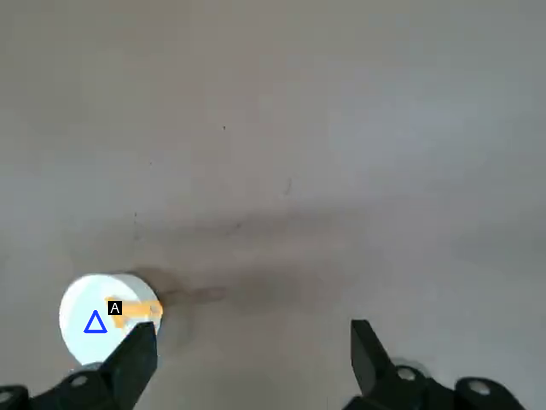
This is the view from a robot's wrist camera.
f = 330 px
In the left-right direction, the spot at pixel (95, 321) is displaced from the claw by 21.9 cm to the left.
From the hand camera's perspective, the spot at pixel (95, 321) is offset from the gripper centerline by 12.1 cm down.
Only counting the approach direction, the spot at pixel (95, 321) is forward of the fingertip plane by 24.8 cm.
